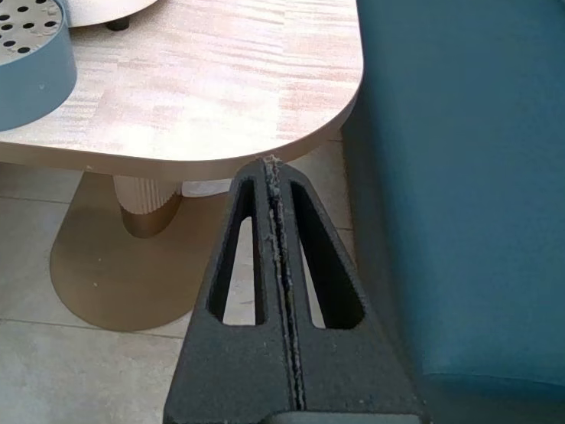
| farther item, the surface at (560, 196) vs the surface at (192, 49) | the surface at (560, 196) |
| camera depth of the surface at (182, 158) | 12.7 inches |
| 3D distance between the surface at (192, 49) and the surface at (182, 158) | 5.2 inches |
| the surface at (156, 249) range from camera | 44.6 inches |
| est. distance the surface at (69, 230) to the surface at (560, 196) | 38.9 inches |
